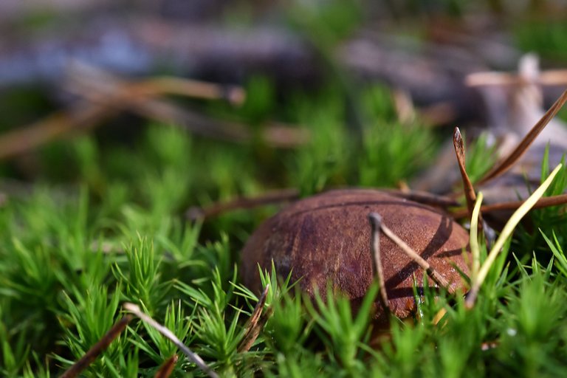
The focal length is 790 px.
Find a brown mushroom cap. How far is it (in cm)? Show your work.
Pixel: (347, 246)
Opposite edges: (247, 244), (466, 246)
Span in the image = sqrt((466 - 247)**2 + (246 - 244)**2) = 219 px
True span ~ 4.5 cm
Depth = focal length * true span / span in the image = 790 * 4.5 / 219 = 16.2 cm
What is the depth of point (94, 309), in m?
0.159
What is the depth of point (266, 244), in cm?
16.9
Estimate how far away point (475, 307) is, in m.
0.144
